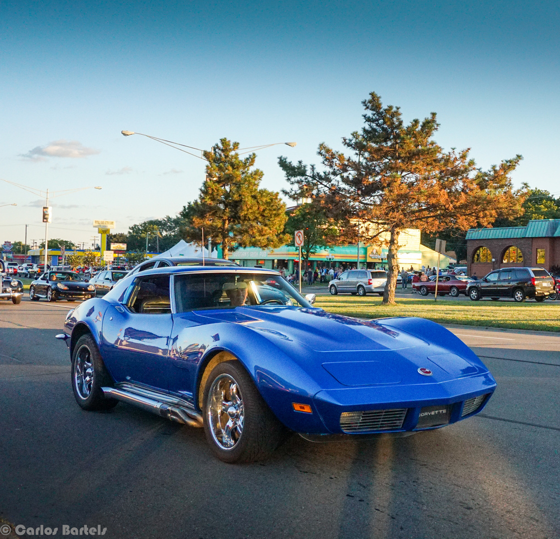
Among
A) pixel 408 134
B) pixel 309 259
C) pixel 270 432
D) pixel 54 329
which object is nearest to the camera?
pixel 270 432

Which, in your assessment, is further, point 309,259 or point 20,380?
point 309,259

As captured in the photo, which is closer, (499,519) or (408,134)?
(499,519)

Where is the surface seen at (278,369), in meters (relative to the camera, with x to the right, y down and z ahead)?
(-0.01, 0.65, 3.86)

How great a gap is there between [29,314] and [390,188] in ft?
47.1

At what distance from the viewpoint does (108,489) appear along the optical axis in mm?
3756

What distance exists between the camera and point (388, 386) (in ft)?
12.5

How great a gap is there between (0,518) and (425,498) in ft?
7.90

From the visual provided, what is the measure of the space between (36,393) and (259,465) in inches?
146

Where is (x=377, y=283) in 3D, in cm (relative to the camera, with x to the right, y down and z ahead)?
(602, 88, 3703)

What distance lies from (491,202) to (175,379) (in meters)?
22.8

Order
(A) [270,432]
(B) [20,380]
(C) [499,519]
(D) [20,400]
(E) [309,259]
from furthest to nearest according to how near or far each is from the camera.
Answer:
(E) [309,259] → (B) [20,380] → (D) [20,400] → (A) [270,432] → (C) [499,519]

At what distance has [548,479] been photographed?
12.9 ft

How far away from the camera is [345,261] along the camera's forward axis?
6950cm

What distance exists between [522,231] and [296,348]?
175 feet

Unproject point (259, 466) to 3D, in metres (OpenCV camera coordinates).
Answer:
(-0.14, 1.36, 4.11)

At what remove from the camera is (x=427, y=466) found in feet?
13.7

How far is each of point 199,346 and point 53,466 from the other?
1.31m

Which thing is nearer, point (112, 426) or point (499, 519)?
point (499, 519)

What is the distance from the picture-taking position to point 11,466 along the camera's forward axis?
4207mm

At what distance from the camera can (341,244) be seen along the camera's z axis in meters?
28.1

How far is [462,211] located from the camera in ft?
83.0

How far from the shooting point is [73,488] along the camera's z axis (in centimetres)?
378
